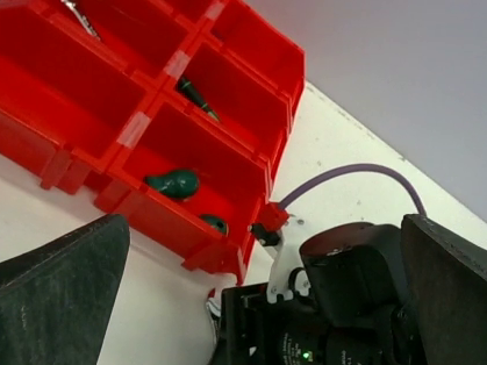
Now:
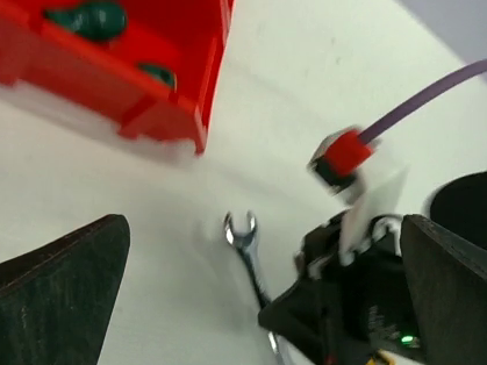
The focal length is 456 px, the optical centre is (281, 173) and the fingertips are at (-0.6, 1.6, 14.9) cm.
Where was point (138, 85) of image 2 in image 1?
[200, 230]
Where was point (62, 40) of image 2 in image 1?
[153, 197]
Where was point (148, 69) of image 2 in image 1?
[208, 219]
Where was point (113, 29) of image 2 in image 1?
[188, 191]
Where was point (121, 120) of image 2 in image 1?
[185, 255]
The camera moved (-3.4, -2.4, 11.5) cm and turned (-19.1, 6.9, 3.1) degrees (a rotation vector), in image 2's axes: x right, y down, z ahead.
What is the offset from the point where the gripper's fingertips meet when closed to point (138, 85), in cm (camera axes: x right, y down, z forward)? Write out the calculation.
Match in image 1: (200, 230)
Lens distortion: small
Corrected for the turn = (200, 230) rotated by (19.1, -6.9, -3.1) degrees = (139, 82)
Parallax in y = 82 - 85 = -3 px, too small to triangulate
Depth by eye ≈ 28.4 cm
Right of the camera = (x - centre x) · depth / focal length = (138 - 281) · 28.4 / 456 = -8.9 cm
Down from the camera = (y - centre y) · depth / focal length = (85 - 173) · 28.4 / 456 = -5.5 cm
From the fingertips = (right, down, depth) - fingertips = (-8.9, -5.5, 28.4) - (-0.6, 1.6, 14.9) = (-8.3, -7.1, 13.5) cm
Is that point where the fingertips would close? no
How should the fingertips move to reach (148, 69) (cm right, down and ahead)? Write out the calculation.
Match in image 1: (208, 219)
Lens distortion: small
Corrected for the turn = (208, 219) rotated by (19.1, -6.9, -3.1) degrees = (146, 70)
Parallax in x = 146 - 148 = -2 px, too small to triangulate
Depth by eye ≈ 34.4 cm
Right of the camera = (x - centre x) · depth / focal length = (148 - 281) · 34.4 / 456 = -10.0 cm
Down from the camera = (y - centre y) · depth / focal length = (69 - 173) · 34.4 / 456 = -7.8 cm
From the fingertips = (right, down, depth) - fingertips = (-10.0, -7.8, 34.4) - (-0.6, 1.6, 14.9) = (-9.4, -9.4, 19.5) cm
Is that point where the fingertips would close? no
